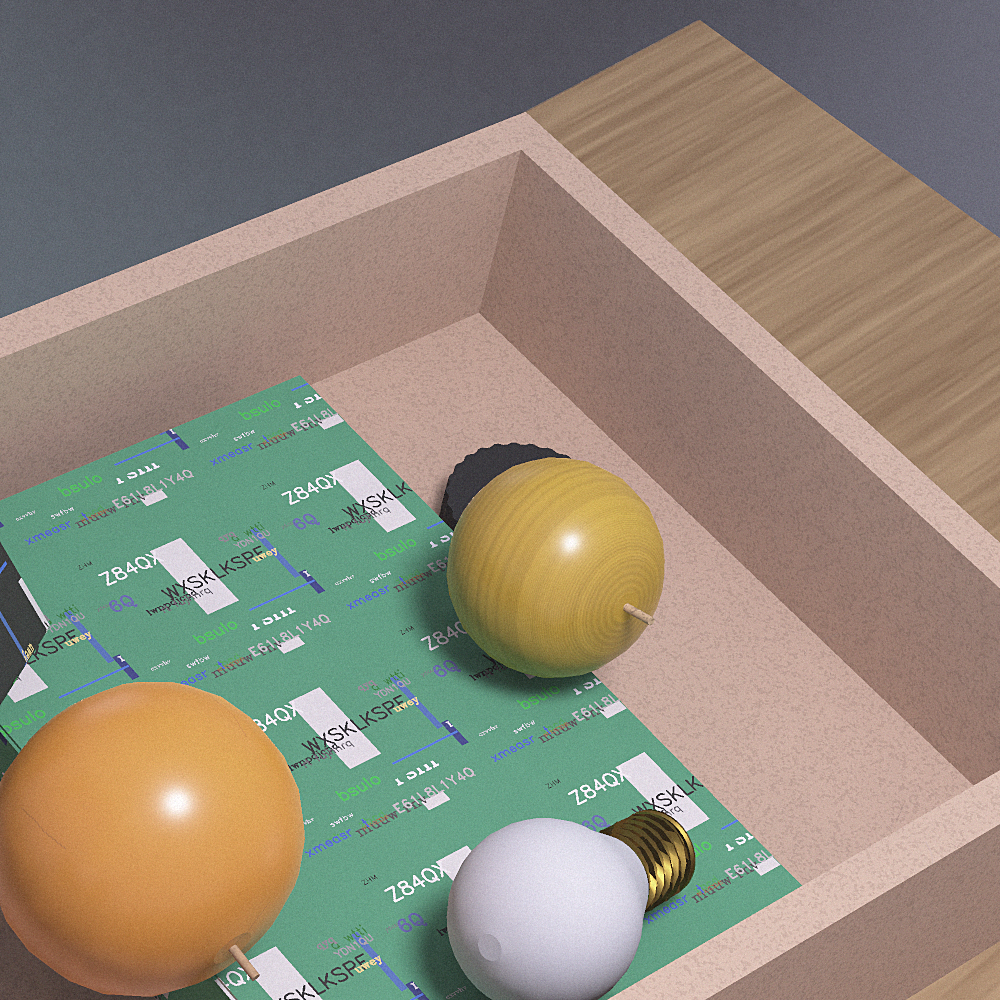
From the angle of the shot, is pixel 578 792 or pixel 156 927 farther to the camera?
pixel 578 792

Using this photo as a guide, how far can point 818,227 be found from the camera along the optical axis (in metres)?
1.31

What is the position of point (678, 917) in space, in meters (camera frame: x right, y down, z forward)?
(0.050, 0.116, 1.027)

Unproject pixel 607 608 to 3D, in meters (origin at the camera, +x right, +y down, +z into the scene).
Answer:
(0.030, 0.031, 1.044)

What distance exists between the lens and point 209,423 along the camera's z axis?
1.13 m

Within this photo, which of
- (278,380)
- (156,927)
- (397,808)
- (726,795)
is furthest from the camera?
(278,380)

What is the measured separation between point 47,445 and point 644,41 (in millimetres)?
1321

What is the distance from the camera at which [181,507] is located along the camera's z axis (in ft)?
3.61

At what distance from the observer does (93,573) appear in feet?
3.53

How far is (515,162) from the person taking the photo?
1191mm

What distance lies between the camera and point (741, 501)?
3.825 feet

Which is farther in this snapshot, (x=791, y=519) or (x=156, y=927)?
(x=791, y=519)

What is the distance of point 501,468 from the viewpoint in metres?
1.17

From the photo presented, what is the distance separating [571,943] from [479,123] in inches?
54.56

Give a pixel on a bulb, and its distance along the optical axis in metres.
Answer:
[562,903], 0.956 metres

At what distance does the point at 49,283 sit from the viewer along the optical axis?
83.36 inches

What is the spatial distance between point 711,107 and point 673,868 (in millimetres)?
414

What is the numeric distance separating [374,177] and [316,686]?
187 mm
